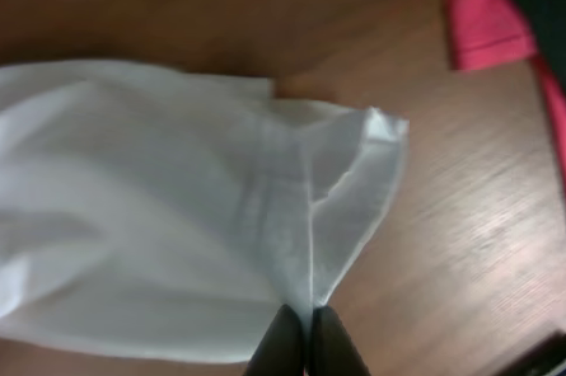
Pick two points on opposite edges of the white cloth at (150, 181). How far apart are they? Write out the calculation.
Actual span ≈ 19.8 cm
Edges: (146, 357), (154, 66)
Span in pixels = √((154 - 146)² + (357 - 66)²) = 291 px
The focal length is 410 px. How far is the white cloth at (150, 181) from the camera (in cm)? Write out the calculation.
Distance = focal length × actual span / span in pixels = 410 × 19.8 / 291 = 27.9 cm
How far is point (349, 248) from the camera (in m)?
0.295
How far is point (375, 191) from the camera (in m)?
0.301
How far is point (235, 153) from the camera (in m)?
0.276
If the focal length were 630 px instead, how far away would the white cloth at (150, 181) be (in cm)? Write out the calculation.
Distance = focal length × actual span / span in pixels = 630 × 19.8 / 291 = 42.9 cm
